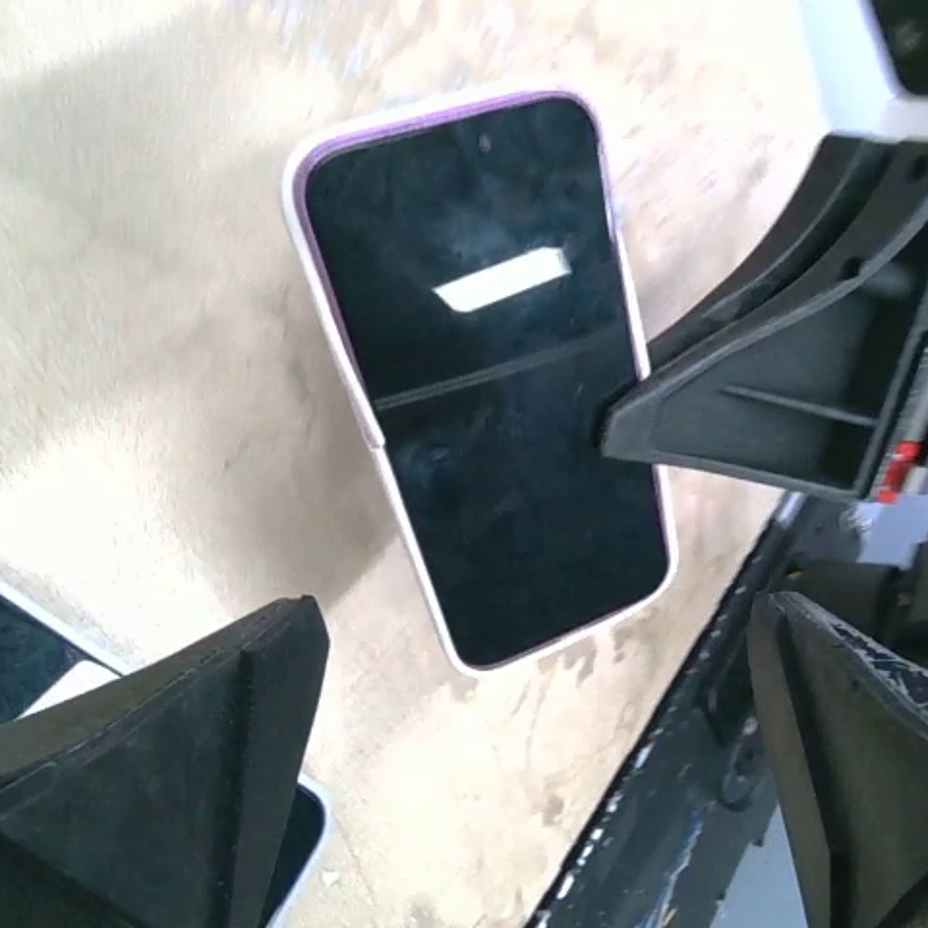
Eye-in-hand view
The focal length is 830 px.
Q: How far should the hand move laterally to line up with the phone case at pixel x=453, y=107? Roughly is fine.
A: 21 millimeters to the left.
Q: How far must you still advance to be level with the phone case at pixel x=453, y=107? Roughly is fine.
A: Still 99 millimeters.
